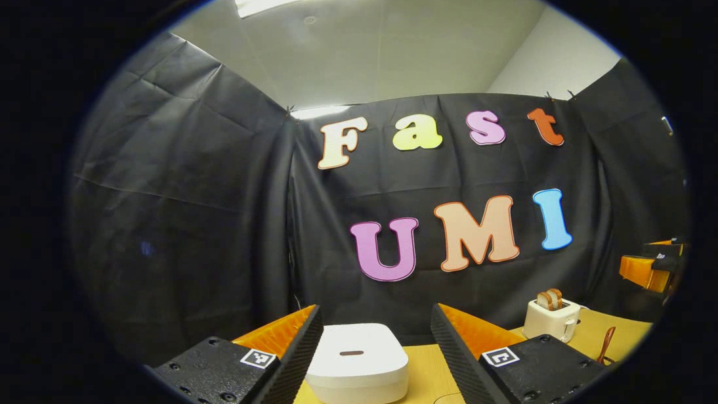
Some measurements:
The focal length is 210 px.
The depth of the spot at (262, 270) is 71 cm.
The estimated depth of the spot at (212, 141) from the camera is 55 cm.
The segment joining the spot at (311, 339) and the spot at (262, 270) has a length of 71 cm.
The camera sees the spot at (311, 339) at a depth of 11 cm.
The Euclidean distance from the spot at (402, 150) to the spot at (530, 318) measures 92 cm.
